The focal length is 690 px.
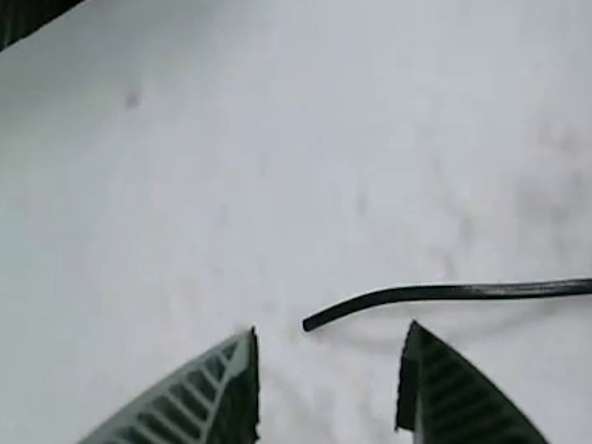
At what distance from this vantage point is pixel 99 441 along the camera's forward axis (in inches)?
3.79

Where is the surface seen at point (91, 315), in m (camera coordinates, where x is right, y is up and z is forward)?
(-0.097, -0.044, 0.329)

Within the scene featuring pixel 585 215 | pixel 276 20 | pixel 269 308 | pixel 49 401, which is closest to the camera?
pixel 585 215

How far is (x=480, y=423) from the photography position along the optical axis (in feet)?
0.339

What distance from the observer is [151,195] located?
35.0 cm

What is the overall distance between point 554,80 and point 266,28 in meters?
0.162

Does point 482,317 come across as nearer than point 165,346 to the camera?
Yes

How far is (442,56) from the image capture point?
0.300 metres

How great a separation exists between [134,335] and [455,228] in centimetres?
14.9

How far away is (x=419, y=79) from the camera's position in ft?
0.983

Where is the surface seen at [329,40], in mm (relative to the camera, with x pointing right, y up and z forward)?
(17, 89, 340)

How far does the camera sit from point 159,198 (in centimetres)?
34.6

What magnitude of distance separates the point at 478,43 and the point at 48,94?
0.283 meters

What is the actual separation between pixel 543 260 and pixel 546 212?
18mm

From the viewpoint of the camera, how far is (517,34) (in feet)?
0.935

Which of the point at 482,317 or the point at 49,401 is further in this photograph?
the point at 49,401

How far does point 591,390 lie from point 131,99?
0.956 feet

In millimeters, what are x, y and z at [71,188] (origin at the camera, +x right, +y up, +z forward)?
(-124, 19, 386)

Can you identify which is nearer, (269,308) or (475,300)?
(475,300)

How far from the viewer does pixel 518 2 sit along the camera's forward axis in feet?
0.960

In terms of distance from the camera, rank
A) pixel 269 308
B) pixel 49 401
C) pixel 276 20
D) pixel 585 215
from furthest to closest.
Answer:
pixel 276 20 > pixel 49 401 > pixel 269 308 > pixel 585 215

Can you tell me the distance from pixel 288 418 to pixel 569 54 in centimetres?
17.5

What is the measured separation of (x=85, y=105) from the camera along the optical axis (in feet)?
1.376
